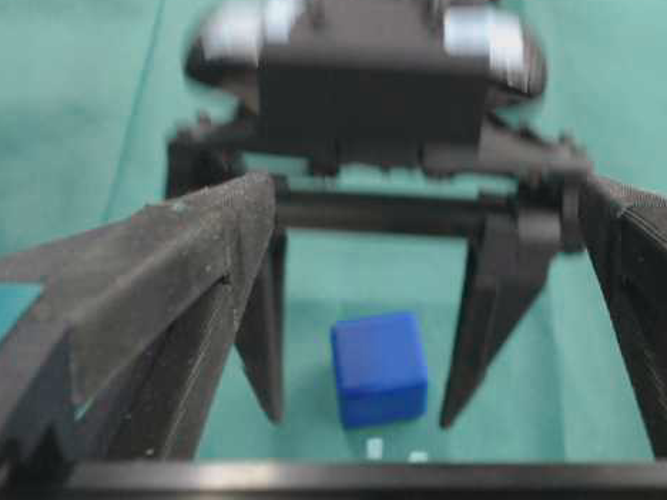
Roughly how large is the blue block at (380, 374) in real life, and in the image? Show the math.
True span ≈ 5.2 cm
Opposite edges: (372, 315), (387, 425)
Span in pixels = √((387 - 372)² + (425 - 315)²) = 111 px
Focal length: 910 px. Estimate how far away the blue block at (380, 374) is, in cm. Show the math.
Depth = focal length · true span / span in pixels = 910 · 5.2 / 111 = 42.6 cm
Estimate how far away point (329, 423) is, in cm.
41.7
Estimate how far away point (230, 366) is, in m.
0.43
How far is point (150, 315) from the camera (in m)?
0.11
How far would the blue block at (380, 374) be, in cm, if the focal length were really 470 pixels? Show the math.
Depth = focal length · true span / span in pixels = 470 · 5.2 / 111 = 22.0 cm
